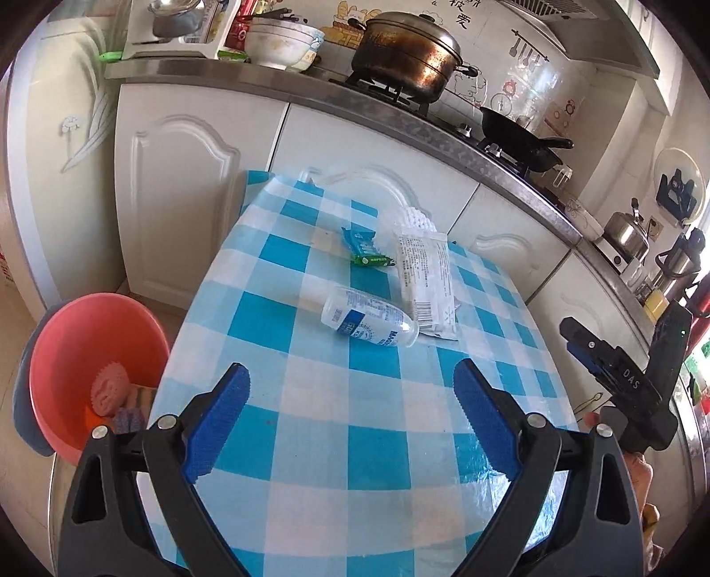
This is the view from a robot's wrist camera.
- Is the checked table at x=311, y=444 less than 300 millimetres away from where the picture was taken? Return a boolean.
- True
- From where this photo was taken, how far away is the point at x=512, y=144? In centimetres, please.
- Its depth is about 60.3 centimetres.
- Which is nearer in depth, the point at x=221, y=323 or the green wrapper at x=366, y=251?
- The point at x=221, y=323 is the nearer one.
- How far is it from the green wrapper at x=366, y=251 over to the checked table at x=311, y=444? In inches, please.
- The distance is about 10.4 inches.
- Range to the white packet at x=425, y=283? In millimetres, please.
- Depth: 315 millimetres.
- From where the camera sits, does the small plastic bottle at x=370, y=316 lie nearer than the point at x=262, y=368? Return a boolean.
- False
